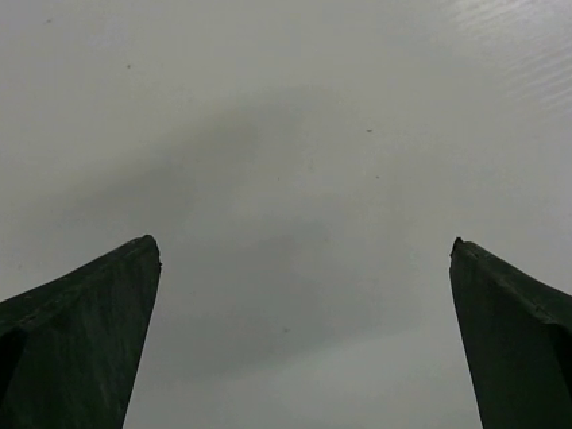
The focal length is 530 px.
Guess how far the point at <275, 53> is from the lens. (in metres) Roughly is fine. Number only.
0.26
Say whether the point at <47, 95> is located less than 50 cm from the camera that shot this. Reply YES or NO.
YES
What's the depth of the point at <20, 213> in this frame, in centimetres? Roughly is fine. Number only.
31
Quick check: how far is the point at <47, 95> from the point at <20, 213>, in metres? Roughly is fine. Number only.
0.07
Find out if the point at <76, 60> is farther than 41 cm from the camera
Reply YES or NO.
NO
